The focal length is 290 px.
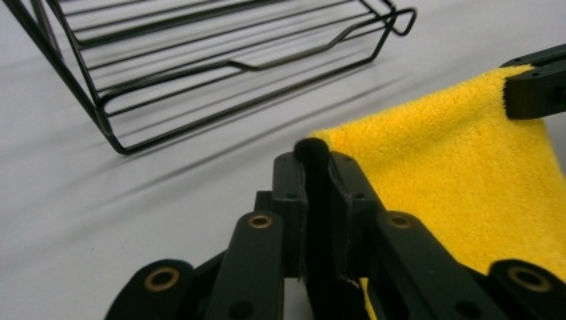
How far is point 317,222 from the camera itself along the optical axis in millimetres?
91

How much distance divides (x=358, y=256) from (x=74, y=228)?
0.138m

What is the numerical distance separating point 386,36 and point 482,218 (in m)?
0.163

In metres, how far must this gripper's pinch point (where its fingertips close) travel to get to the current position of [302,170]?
0.019

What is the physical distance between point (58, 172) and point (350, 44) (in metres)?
0.225

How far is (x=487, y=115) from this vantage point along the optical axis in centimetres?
14.5

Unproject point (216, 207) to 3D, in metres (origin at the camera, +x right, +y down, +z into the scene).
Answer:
(-0.036, 0.025, 0.155)

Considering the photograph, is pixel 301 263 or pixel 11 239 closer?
pixel 301 263

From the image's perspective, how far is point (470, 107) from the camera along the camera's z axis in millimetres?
135

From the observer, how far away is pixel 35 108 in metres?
0.174

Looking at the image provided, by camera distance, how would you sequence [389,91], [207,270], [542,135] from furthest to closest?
[389,91] → [542,135] → [207,270]

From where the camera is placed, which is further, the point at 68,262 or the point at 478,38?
the point at 478,38

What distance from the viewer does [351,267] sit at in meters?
0.077

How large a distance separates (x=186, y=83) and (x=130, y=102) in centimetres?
3.8

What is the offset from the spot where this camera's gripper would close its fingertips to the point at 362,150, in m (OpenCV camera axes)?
(0.021, -0.011, -0.001)

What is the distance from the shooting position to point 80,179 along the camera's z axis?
154 millimetres

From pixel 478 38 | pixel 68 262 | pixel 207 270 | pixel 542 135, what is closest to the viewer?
pixel 207 270

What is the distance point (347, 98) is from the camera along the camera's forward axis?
210 millimetres

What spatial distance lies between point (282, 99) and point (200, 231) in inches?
4.10

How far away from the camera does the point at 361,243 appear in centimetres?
7.5

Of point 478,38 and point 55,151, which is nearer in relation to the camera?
point 55,151

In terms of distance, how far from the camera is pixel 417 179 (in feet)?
0.446

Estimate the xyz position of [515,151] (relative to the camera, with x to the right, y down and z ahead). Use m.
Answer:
(0.123, -0.005, 0.152)

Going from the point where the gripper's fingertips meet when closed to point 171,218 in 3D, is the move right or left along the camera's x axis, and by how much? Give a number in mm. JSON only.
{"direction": "left", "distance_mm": 67}

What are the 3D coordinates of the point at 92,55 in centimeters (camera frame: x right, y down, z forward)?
(-13.5, -7.4, 20.3)

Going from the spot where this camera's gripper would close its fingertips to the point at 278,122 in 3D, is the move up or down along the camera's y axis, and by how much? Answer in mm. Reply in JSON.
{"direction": "up", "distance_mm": 33}

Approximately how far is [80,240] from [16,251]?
2.6 centimetres
